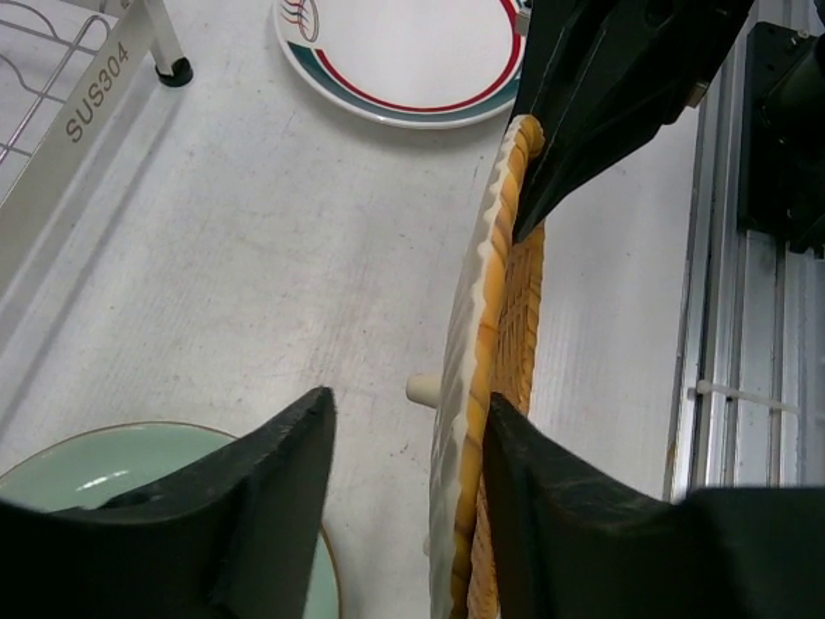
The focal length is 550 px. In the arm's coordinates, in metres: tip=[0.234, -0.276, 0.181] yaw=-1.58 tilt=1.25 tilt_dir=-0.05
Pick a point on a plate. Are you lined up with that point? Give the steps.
Plate: pixel (414, 63)
Where the gripper would land if lowered straight down: (379, 479)
Error right in the image ≈ 0.014 m
Error up in the image ≈ 0.295 m
Image right, in the arm's axes = (cos(yaw), sin(yaw)) = (cos(-1.58), sin(-1.58)) = (-0.009, -1.000)
Image up, in the arm's axes = (-sin(yaw), cos(yaw)) = (1.000, -0.009)
Move = error right * image right + error up * image up = 0.014 * (-0.009, -1.000) + 0.295 * (1.000, -0.009) = (0.295, -0.017) m
New position = tip + move = (0.234, -0.276) + (0.295, -0.017) = (0.529, -0.293) m
Distance to move = sqrt(0.295^2 + (-0.017)^2) = 0.295 m
Lined up (within 0.02 m)? 0.295 >= 0.02, so no
